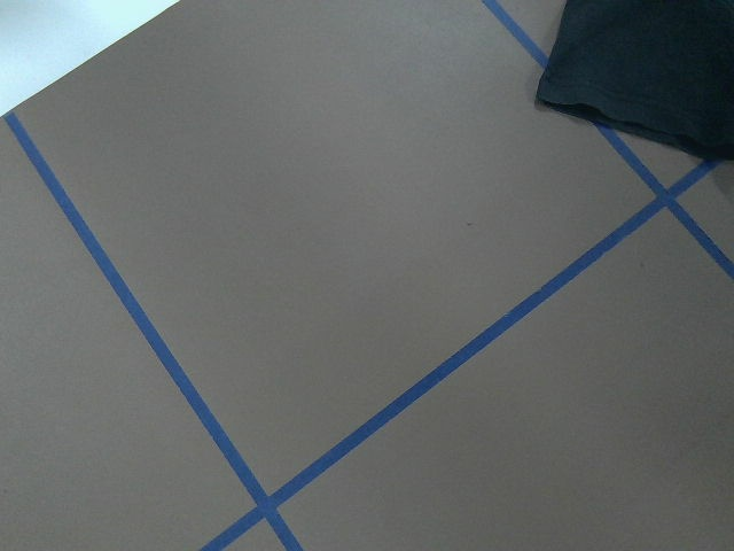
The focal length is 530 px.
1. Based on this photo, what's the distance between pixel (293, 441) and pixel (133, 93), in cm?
32.6 centimetres
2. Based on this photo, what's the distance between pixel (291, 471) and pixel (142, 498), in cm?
11.4 centimetres
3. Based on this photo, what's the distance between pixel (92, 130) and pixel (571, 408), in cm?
45.7 centimetres
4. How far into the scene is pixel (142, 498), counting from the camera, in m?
0.402 metres
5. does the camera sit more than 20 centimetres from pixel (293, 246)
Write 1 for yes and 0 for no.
1
